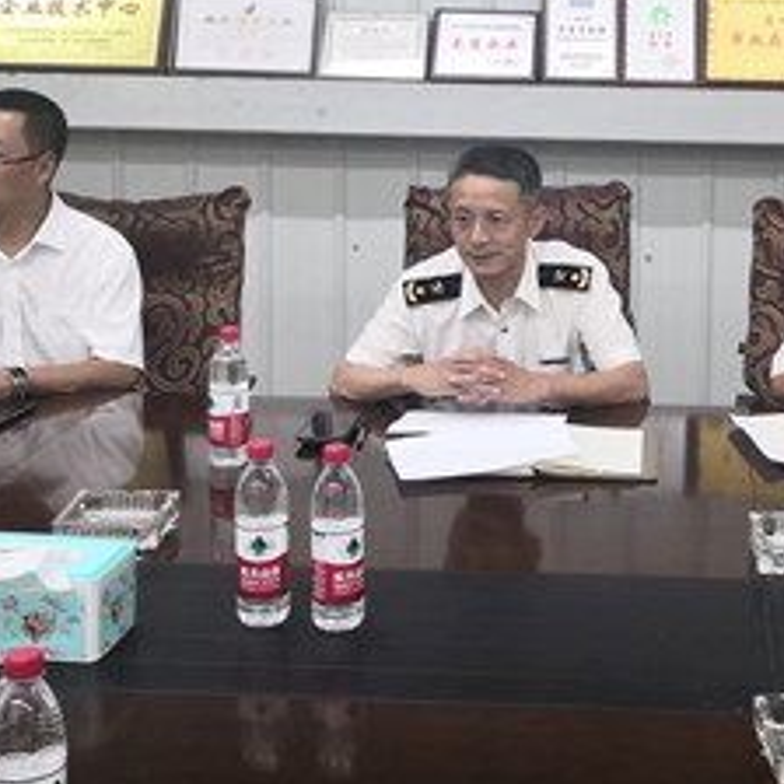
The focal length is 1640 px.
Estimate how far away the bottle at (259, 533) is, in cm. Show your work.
Opposite edges: (260, 438), (263, 628)
Real size ≈ 23.6 cm
Apparent size = √((263 - 260)² + (628 - 438)²) = 190 px
Distance = focal length × real size / apparent size = 1640 × 23.6 / 190 = 203.7 cm
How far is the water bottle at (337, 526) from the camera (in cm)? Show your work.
Opposite edges: (337, 443), (339, 634)
Real size ≈ 24.5 cm
Apparent size = √((339 - 337)² + (634 - 443)²) = 191 px
Distance = focal length × real size / apparent size = 1640 × 24.5 / 191 = 210.4 cm
